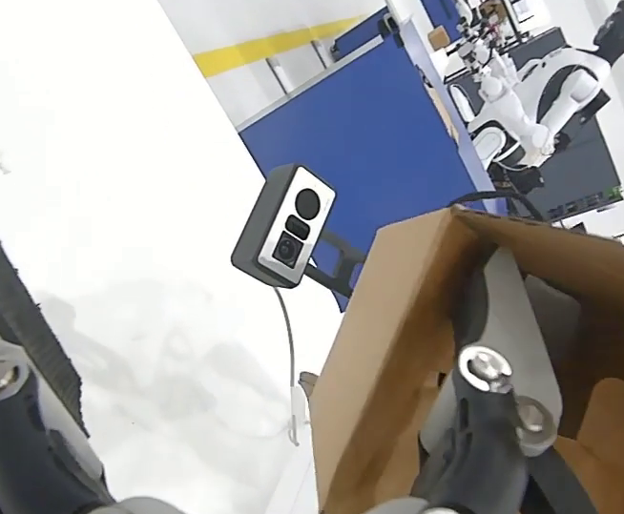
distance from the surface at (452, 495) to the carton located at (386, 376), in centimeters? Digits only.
6.0

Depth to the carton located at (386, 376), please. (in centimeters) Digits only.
12.7

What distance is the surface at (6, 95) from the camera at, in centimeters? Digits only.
32.1

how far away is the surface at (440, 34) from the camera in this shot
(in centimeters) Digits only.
222.6

